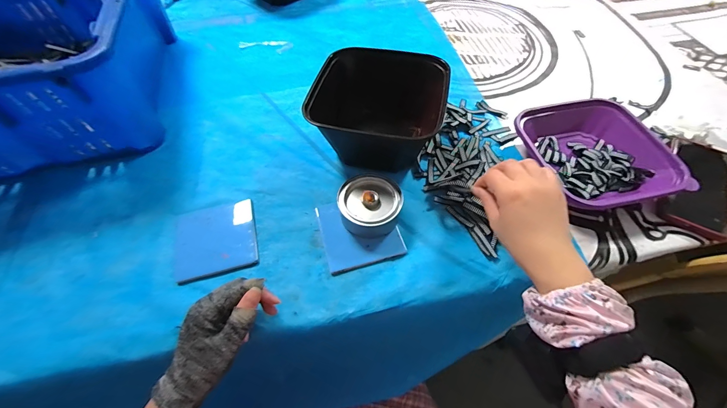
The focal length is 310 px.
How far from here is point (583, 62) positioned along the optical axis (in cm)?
68.0

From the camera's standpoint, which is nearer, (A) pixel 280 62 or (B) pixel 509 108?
(B) pixel 509 108

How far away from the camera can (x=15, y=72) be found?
17.48 inches

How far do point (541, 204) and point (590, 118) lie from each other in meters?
0.32

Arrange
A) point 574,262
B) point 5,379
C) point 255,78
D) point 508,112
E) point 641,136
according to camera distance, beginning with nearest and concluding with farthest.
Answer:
point 574,262 → point 5,379 → point 641,136 → point 508,112 → point 255,78

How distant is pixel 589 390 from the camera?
27.0 centimetres

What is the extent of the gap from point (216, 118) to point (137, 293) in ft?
1.16

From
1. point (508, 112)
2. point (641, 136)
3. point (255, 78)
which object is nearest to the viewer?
point (641, 136)

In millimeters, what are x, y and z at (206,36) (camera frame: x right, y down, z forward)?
(-436, -467, 873)

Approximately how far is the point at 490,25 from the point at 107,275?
933 mm

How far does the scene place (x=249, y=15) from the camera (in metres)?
0.91

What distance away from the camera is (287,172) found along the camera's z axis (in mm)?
506

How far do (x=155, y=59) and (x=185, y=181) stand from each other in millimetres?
528

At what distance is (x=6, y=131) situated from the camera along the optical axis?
568mm

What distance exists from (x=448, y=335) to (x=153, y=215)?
1.570ft

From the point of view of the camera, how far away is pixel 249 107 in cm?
62.7

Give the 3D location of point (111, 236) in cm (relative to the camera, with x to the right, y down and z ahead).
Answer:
(-39.3, 5.1, 48.9)

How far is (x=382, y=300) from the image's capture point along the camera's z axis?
0.38 meters

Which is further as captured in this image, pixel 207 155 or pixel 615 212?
pixel 207 155

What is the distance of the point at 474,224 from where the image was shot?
1.419 feet

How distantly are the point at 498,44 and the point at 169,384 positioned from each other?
33.58 inches

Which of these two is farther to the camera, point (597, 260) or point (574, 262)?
point (597, 260)

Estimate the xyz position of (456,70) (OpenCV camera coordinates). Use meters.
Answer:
(0.196, -0.281, 0.657)
